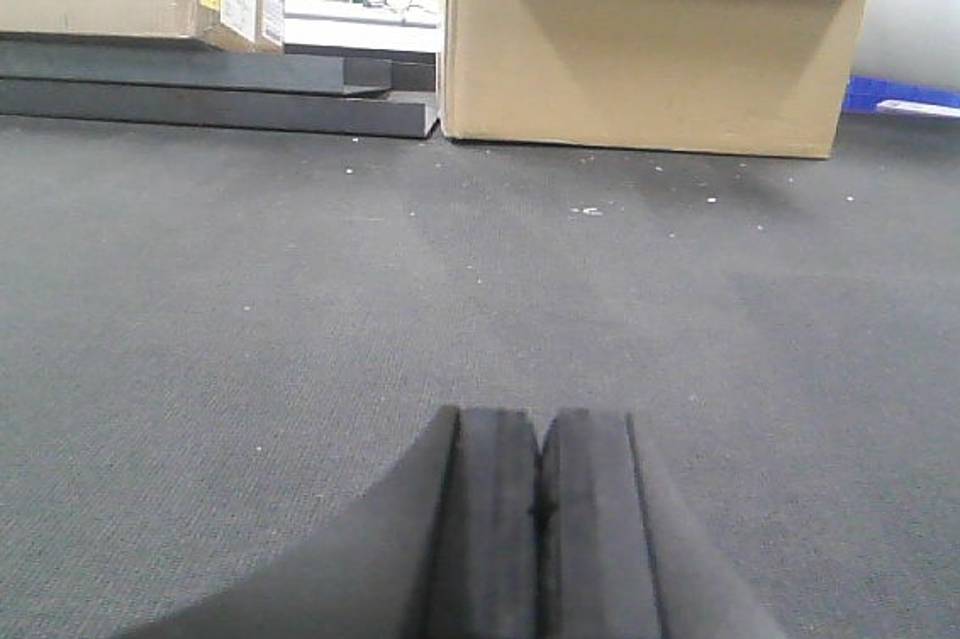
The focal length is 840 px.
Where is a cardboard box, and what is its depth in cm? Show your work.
Position in the image: (653, 33)
Edge pixels: (443, 38), (855, 38)
Span in the image = 855 − 443 = 412 px
Physical span ≈ 45.0 cm
Distance = focal length × physical span / span in the image = 840 × 45.0 / 412 = 91.7 cm
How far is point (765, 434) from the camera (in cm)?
40.1
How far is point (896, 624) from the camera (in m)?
0.29
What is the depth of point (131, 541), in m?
0.30
